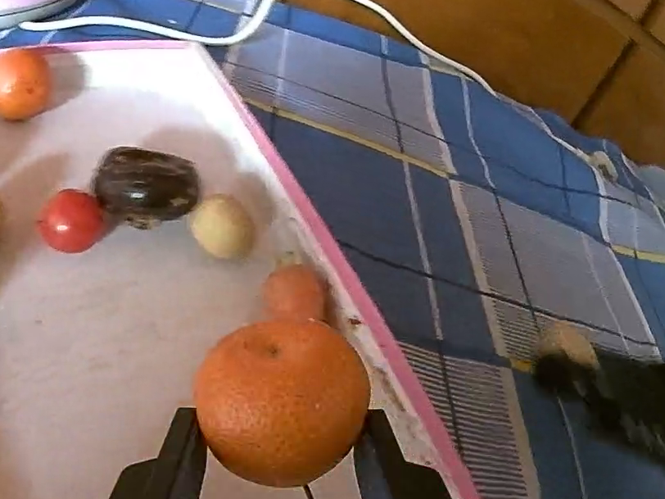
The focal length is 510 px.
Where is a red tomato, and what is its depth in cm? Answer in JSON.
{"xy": [70, 220], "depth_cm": 18.1}
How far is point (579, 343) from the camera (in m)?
0.22
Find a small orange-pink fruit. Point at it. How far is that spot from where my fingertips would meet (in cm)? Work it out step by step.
Where the fingertips would meet: at (276, 420), depth ≈ 13.1 cm
Small orange-pink fruit: at (295, 294), depth ≈ 19.4 cm
Forward = object depth − fingertip depth = 19.4 − 13.1 = 6.3 cm
Right of the fingertips ≈ 0.7 cm
Down from the fingertips ≈ -3.3 cm
Straight-line distance = √(forward² + right² + down²) = √(6.3² + 0.7² + (-3.3)²) = 7.1 cm
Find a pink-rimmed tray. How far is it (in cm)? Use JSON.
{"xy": [86, 374], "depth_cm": 16.7}
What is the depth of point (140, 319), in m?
0.19
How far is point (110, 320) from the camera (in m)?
0.18
